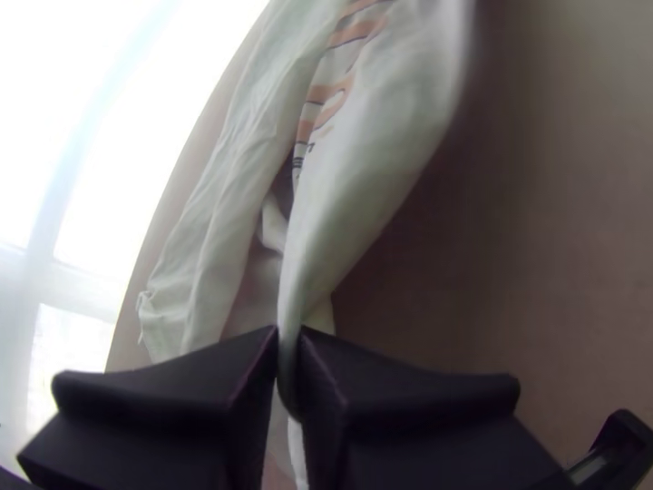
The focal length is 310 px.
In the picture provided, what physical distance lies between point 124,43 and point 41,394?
2.382ft

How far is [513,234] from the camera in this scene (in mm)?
123

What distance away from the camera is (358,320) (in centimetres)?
15.7

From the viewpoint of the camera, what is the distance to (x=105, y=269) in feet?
1.61

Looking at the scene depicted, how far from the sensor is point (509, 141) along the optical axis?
13.6cm

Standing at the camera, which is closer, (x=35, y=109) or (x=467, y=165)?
(x=467, y=165)

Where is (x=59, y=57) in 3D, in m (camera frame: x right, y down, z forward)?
(-0.476, -0.360, 0.338)

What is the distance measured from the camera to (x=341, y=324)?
0.16 m

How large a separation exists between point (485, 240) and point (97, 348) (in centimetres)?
67.7

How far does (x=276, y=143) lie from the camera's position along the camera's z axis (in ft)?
0.64

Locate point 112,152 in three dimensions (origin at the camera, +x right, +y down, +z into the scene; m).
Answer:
(-0.386, -0.175, 0.461)

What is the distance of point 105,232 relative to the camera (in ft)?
1.58

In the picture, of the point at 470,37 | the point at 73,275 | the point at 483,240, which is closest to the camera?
the point at 483,240

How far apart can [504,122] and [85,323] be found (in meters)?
0.69

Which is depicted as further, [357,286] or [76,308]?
[76,308]

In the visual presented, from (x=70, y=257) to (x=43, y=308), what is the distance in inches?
4.73

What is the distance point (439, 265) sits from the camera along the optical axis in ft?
0.46
